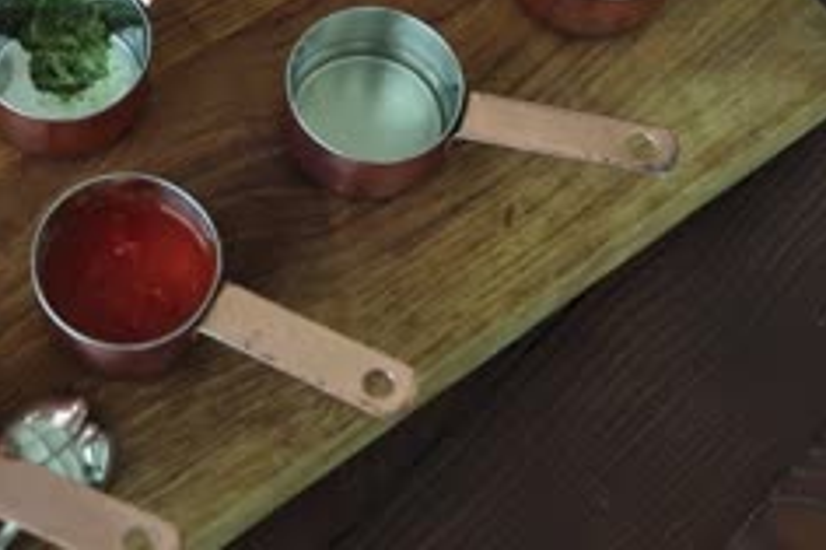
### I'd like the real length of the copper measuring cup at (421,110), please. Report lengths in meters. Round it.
0.12 m.

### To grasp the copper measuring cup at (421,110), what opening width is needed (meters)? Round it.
Looks like 0.05 m.

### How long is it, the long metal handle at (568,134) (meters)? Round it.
Around 0.06 m, longest side.

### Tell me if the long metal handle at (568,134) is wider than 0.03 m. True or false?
false

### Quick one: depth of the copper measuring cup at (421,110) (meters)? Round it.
Close to 0.75 m.

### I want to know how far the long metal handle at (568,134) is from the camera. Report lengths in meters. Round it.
0.70 m from the camera.

